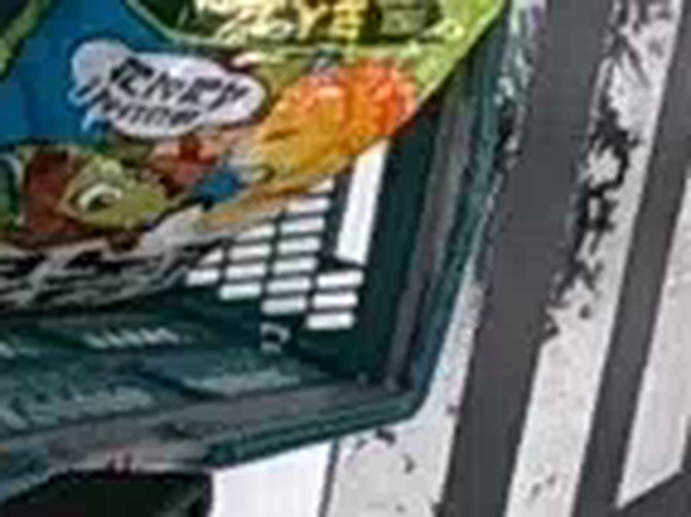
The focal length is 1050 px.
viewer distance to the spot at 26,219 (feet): 1.2
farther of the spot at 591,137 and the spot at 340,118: spot at 591,137
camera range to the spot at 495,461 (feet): 8.3
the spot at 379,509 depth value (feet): 7.2
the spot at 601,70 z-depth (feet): 8.0
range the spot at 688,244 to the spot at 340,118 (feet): 9.9
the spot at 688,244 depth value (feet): 10.5
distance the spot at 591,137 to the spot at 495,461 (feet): 2.7
